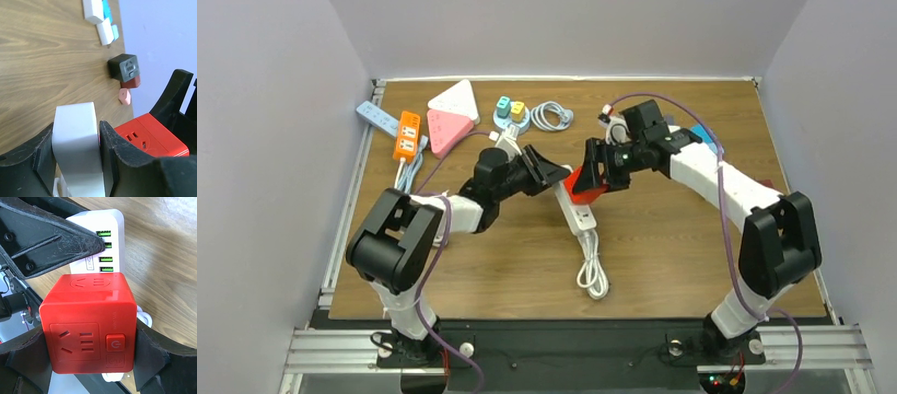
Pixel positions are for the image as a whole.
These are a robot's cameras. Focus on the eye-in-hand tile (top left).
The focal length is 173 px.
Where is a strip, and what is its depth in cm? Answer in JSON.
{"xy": [75, 142], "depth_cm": 11.2}
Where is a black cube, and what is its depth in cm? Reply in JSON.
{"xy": [124, 67], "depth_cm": 45.6}
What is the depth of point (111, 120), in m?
0.501
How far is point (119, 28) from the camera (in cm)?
61.5
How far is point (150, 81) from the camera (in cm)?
68.4
